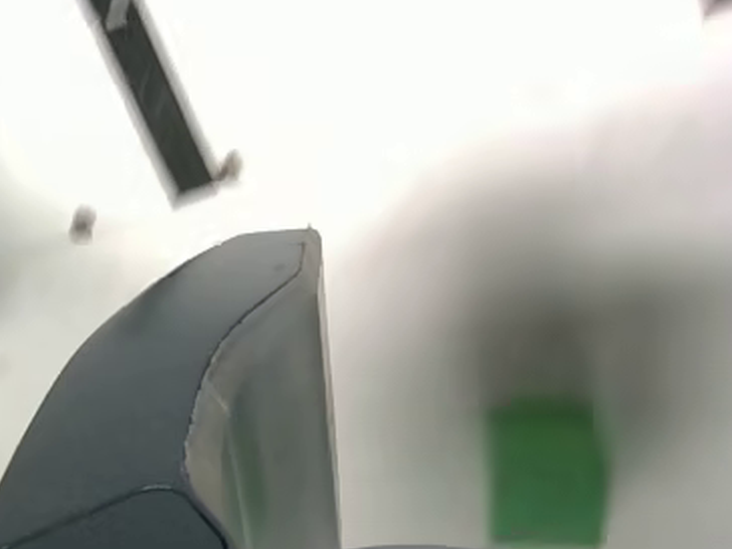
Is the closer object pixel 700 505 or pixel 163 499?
pixel 163 499

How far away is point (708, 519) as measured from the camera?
1.042ft

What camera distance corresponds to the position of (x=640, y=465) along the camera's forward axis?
31.2 cm

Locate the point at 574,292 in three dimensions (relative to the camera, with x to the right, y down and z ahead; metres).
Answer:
(0.074, 0.007, 0.288)

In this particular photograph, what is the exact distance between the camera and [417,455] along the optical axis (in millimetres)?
320

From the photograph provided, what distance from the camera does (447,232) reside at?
0.284m

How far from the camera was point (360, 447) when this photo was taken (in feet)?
1.054

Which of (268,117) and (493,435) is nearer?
(268,117)

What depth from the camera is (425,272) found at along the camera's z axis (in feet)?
0.954

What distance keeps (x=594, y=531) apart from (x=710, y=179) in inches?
5.03

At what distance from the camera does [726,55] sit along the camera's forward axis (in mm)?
254

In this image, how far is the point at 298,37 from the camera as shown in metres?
0.264

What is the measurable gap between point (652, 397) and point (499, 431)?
0.059 metres

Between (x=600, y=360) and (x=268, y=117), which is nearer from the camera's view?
(x=268, y=117)

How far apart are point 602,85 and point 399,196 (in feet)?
0.247

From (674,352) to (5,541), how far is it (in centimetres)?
26.7

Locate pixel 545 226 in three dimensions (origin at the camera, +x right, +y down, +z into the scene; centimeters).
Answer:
(6.2, -1.6, 28.0)

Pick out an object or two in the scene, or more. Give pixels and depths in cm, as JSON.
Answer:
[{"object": "green cube", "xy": [545, 475], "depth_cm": 27.9}]
